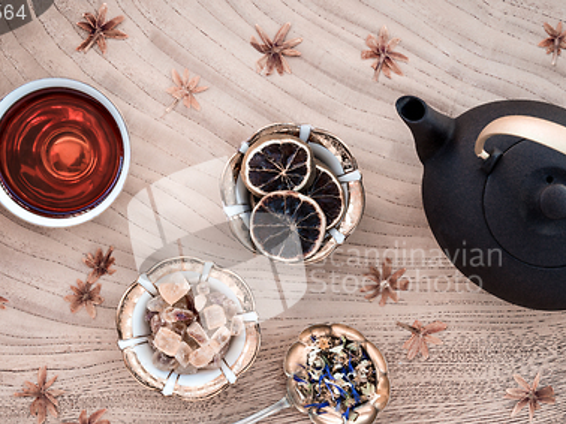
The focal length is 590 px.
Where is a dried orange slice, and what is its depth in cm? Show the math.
Location: (288, 226)
Edges: (250, 219), (324, 232)
Size in pixels = √((324 − 250)² + (232 − 219)²) = 75 px
Real size ≈ 4.4 cm
Depth = focal length × real size / size in pixels = 590 × 4.4 / 75 = 34.6 cm
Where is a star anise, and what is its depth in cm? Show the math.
Location: (42, 396)
Edges: (39, 369), (44, 421)
Size in pixels = √((44 − 39)² + (421 − 369)²) = 52 px
Real size ≈ 3.6 cm
Depth = focal length × real size / size in pixels = 590 × 3.6 / 52 = 40.8 cm
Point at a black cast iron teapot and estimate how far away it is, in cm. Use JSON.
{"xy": [533, 201], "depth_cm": 29.9}
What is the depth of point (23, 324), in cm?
39.9
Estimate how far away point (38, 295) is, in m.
0.398
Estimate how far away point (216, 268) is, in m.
0.384
